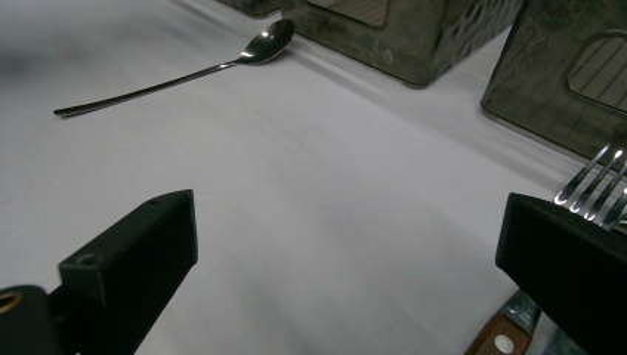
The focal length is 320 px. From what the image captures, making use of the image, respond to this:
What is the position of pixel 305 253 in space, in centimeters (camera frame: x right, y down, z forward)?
(-0.3, 3.4, 14.4)

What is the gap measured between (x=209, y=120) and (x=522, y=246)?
187 mm

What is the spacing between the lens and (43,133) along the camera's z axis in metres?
0.212

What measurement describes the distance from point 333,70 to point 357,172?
10.3 cm

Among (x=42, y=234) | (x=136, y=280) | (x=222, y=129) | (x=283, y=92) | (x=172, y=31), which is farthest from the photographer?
(x=172, y=31)

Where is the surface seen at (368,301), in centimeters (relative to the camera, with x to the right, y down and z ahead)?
(2.3, 4.9, 12.9)

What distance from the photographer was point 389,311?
0.413 feet

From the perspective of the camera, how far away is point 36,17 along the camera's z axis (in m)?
0.341

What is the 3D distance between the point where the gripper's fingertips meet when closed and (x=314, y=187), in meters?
0.057

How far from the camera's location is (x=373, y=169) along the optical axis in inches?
6.88

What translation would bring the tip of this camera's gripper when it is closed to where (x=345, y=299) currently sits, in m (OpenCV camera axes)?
(0.004, 0.041, 0.018)

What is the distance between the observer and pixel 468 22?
21.1 centimetres

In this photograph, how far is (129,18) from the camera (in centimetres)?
32.8

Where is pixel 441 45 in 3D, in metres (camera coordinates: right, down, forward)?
(0.081, -0.084, 0.202)

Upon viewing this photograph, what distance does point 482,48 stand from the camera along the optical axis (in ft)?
0.819

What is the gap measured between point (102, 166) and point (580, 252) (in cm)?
21.8

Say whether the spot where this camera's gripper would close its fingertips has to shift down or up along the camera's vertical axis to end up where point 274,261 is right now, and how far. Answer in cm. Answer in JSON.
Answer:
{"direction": "down", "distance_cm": 2.8}

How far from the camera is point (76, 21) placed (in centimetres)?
33.0

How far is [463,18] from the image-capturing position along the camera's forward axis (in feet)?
0.666

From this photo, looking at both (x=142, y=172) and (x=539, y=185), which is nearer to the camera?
(x=539, y=185)

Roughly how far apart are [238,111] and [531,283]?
186 mm

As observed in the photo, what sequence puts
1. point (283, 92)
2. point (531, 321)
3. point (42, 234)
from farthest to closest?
point (283, 92) → point (42, 234) → point (531, 321)

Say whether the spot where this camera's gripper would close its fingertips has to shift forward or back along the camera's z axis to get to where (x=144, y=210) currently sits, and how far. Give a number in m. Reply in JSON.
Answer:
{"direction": "back", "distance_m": 0.039}

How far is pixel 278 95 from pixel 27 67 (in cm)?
22.8

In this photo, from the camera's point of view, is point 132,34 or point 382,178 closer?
point 382,178

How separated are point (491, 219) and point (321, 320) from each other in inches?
3.61

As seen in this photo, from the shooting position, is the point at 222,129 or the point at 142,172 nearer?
the point at 142,172
